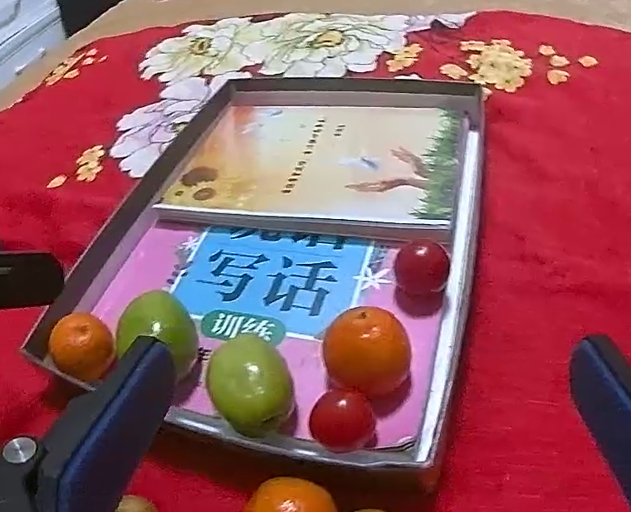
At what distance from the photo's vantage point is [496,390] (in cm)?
22.3

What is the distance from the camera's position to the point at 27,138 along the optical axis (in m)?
0.478

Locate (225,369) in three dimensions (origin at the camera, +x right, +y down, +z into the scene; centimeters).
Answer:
(-4.1, 5.1, 22.2)

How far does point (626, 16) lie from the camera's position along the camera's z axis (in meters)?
0.477

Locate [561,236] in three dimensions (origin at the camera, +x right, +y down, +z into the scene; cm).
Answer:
(14.3, -0.9, 27.3)

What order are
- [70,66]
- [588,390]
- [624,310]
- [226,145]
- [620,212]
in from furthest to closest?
1. [70,66]
2. [226,145]
3. [620,212]
4. [624,310]
5. [588,390]

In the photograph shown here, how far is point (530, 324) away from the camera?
241mm

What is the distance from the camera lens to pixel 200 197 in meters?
0.348

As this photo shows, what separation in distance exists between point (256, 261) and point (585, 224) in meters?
0.201

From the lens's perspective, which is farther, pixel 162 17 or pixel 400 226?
pixel 162 17

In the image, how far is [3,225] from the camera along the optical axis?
0.386m

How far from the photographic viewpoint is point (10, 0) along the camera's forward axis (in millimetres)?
1204

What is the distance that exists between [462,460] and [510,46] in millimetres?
381

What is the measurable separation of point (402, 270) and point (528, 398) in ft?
0.306

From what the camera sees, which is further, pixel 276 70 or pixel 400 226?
pixel 276 70

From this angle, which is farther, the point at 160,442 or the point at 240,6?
the point at 240,6

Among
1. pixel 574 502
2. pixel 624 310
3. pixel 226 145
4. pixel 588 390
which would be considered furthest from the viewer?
pixel 226 145

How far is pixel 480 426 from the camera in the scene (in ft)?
0.698

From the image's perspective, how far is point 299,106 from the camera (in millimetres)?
421

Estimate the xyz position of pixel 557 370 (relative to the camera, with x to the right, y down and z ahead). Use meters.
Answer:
(0.114, 0.058, 0.221)

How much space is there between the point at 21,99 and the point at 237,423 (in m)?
0.593

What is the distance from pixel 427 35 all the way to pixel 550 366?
1.235 ft

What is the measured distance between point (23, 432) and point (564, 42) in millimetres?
532
